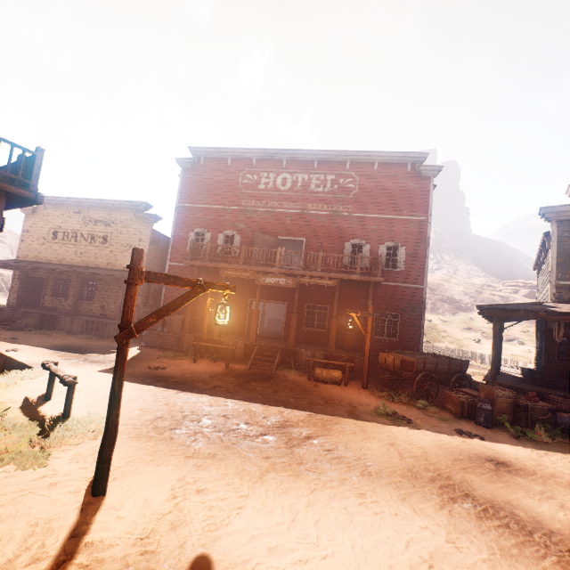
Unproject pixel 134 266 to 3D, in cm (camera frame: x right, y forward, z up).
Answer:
(-216, 407, 26)

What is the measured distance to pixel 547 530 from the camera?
414 cm

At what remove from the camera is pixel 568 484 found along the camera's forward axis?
558cm

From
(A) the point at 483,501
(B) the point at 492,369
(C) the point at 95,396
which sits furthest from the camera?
(B) the point at 492,369

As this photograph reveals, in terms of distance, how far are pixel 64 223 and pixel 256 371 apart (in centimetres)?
1813

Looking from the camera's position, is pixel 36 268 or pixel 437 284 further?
pixel 437 284

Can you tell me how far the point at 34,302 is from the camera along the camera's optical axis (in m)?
20.6

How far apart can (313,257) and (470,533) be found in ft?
47.2

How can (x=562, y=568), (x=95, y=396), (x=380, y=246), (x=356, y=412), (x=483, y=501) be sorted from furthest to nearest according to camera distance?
(x=380, y=246) → (x=356, y=412) → (x=95, y=396) → (x=483, y=501) → (x=562, y=568)

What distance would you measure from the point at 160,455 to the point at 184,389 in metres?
3.94

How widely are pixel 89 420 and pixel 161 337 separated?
33.2ft

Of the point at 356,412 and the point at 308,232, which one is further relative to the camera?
the point at 308,232

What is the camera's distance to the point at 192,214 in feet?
61.8

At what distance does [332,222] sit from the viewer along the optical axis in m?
17.4

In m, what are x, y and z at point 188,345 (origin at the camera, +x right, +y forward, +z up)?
(-5.06, 14.94, -3.15)

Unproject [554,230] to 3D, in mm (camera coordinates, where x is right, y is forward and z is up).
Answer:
(10967, 11602, 2230)

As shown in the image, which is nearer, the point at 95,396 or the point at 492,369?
the point at 95,396

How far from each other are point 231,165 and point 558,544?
20.2 metres

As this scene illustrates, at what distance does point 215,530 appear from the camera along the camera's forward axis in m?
3.46

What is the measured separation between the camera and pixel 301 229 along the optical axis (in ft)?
57.9

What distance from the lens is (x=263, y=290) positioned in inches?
692

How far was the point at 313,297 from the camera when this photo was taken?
1709 cm

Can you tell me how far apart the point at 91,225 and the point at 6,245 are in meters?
48.8
